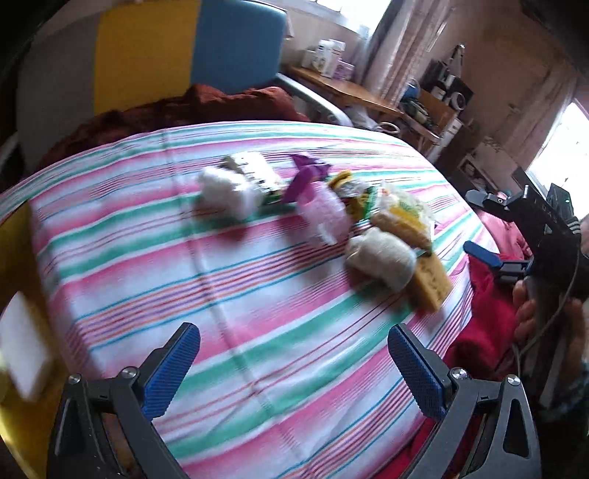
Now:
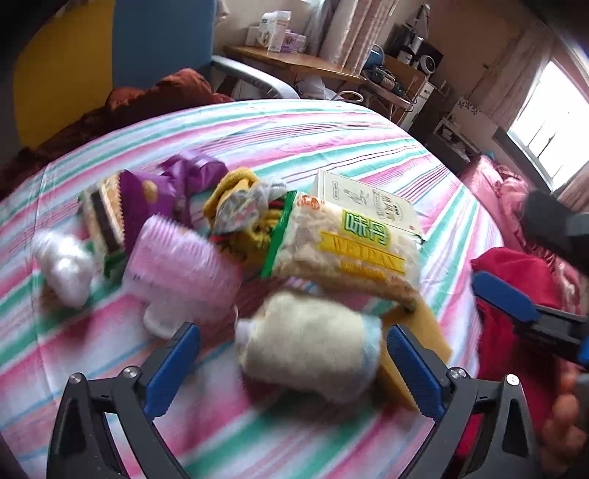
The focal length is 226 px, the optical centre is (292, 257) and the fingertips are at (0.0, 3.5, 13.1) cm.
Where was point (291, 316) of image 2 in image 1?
[379, 235]
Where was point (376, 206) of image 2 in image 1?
[411, 202]
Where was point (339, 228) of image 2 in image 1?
[397, 205]
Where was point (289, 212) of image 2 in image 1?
[375, 194]
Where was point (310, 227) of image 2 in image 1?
[385, 202]
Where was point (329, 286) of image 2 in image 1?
[392, 230]
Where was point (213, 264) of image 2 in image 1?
[342, 211]
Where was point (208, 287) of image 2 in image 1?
[341, 221]
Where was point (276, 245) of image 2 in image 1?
[369, 208]
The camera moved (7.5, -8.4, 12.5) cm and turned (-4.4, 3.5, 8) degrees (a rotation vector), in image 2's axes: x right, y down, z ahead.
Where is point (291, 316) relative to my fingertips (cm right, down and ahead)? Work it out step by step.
Same point in image 1: (379, 235)
Lens distortion: small
Corrected for the turn = (379, 235) rotated by (4.4, -3.5, -8) degrees = (359, 207)
Shift in y = 207 - 316 = -109 px
Pixels from centre = 207 - 257 = -50 px
Depth = (focal length * move down - pixels from centre * move ahead) / shift = (226 * (-8.4) - (-50) * 12.5) / (-109) = (-1898.4 - (-625)) / (-109) = -1273.4 / (-109) = 11.7 cm
Right of the camera = (x - centre x) * depth / focal length = (291 - 292) * 11.7 / 226 = -0.1 cm
Down from the camera = (y - centre y) * depth / focal length = (316 - 257) * 11.7 / 226 = 3.1 cm
From the fingertips = (right, down, depth) - fingertips = (-0.1, 3.1, 11.7) - (0.0, 3.5, 13.1) = (-0.1, -0.4, -1.4) cm
Would the fingertips close on that exact spot? yes
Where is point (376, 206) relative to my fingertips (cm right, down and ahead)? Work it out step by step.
Same point in image 1: (411, 202)
Lens distortion: too large to triangulate
Estimated depth: about 16.9 cm
Right of the camera: about 6.6 cm
Down from the camera: about -4.0 cm
From the fingertips = (right, down, depth) - fingertips = (6.6, -4.0, 16.9) - (0.0, 3.5, 13.1) = (6.6, -7.5, 3.8) cm
Would the fingertips close on that exact spot? no
